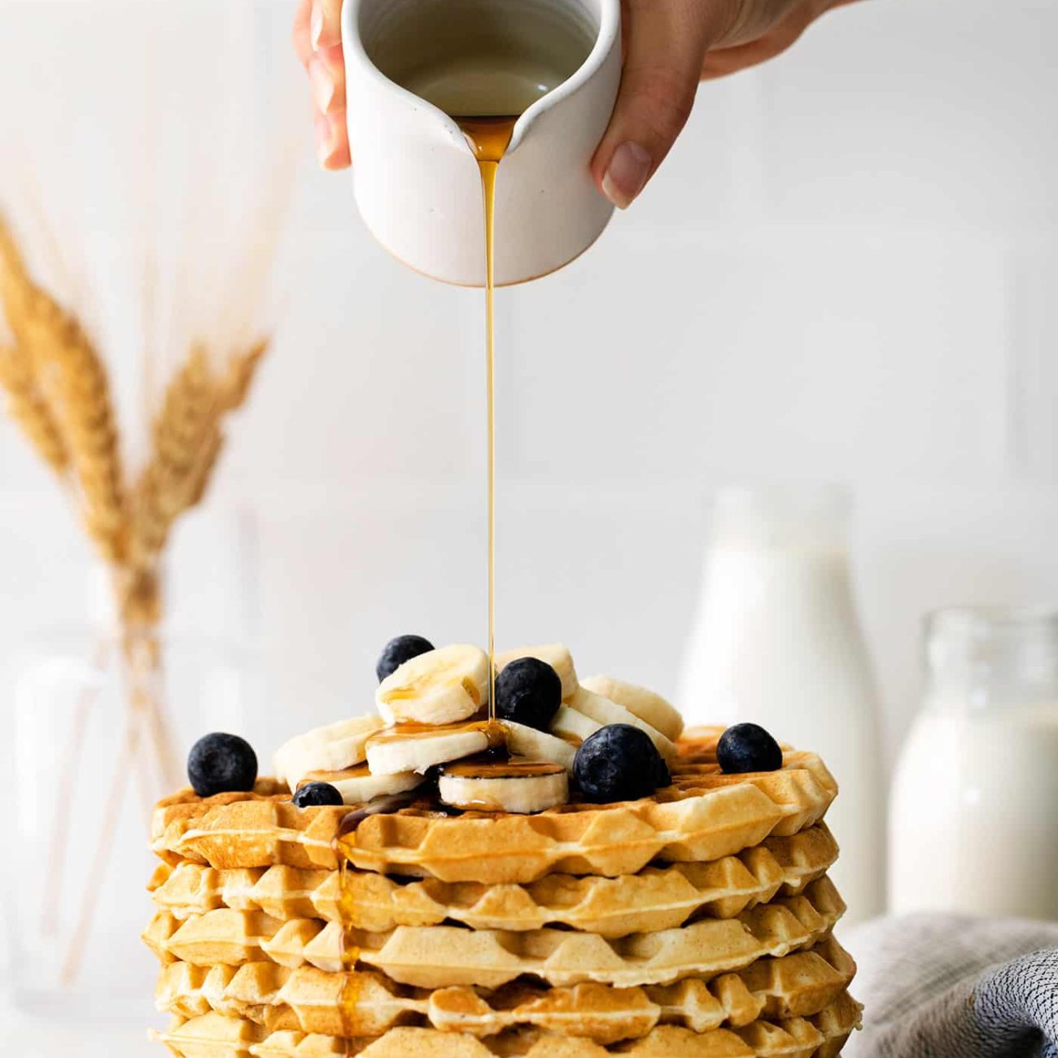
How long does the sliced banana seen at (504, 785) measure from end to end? 3.0 centimeters.
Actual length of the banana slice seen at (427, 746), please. 3.2 centimeters.
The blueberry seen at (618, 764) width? 1.7 centimeters.
